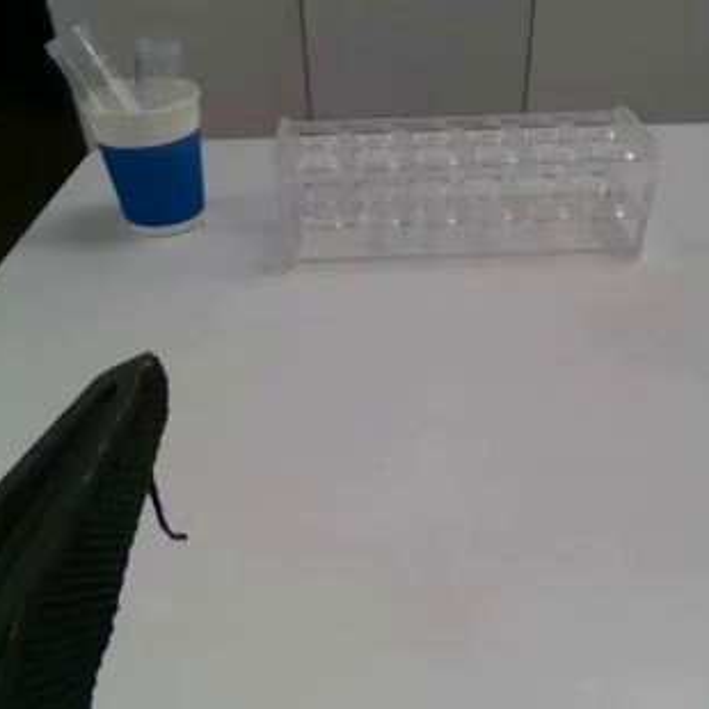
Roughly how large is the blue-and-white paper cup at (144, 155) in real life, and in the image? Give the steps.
Actual size ≈ 10.4 cm
Edges: (140, 83), (150, 234)
Size in pixels = √((150 − 140)² + (234 − 83)²) = 151 px
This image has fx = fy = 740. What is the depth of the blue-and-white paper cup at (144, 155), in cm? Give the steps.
Depth = focal length × actual size ÷ size in pixels = 740 × 10.4 ÷ 151 = 51.0 cm
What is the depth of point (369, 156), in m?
0.47
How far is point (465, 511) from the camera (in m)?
0.32
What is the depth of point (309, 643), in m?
0.28
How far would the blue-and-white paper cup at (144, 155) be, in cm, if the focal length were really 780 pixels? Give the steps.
Depth = focal length × actual size ÷ size in pixels = 780 × 10.4 ÷ 151 = 53.7 cm
